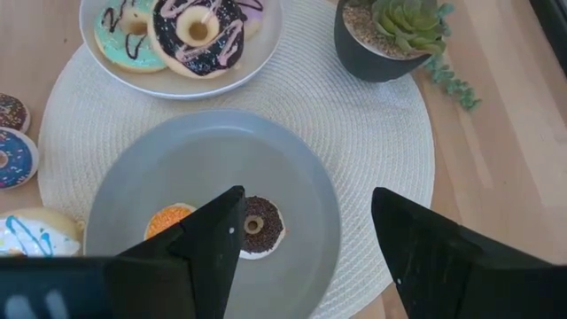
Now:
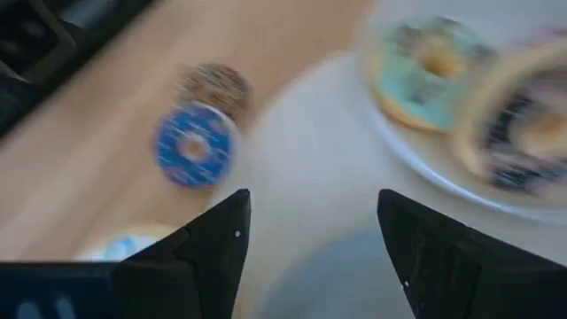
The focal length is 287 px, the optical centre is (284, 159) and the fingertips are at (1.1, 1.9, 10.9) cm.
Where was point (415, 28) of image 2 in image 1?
[109, 8]
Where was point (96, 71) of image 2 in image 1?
out of view
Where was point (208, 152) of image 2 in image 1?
[6, 157]
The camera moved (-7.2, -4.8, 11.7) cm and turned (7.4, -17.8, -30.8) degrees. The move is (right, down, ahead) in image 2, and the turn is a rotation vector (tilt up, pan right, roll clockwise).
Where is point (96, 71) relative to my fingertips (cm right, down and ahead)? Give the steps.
In image 1: out of view, so can't triangulate
Depth ≈ 20.6 cm
Right of the camera = (x − centre x) × depth / focal length = (96 − 284) × 20.6 / 287 = -13.5 cm
Down from the camera = (y − centre y) × depth / focal length = (71 − 159) × 20.6 / 287 = -6.3 cm
From the fingertips = (right, down, depth) − fingertips = (-13.5, -6.3, 20.6) − (1.1, 1.9, 10.9) = (-14.6, -8.2, 9.7) cm
Between the fingers? no
